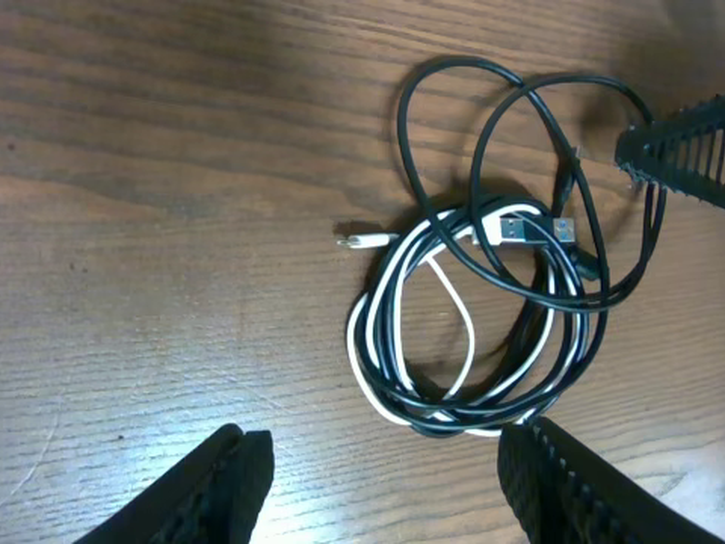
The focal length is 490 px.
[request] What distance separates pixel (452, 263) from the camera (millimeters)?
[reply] 256 mm
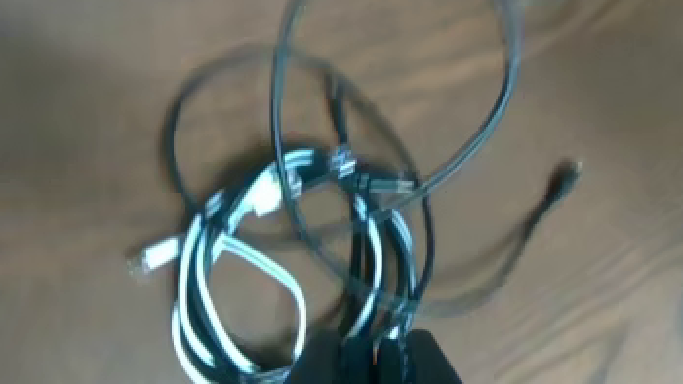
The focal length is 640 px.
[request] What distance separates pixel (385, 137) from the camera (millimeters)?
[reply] 388 mm
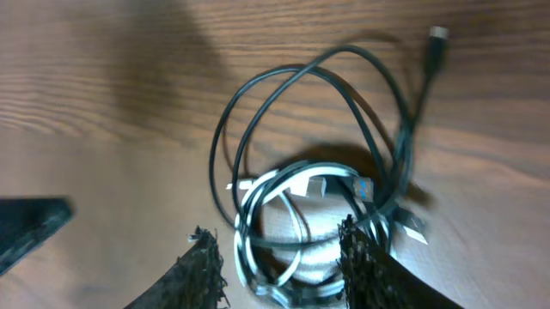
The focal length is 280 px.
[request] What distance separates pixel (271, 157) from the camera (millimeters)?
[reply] 234 mm
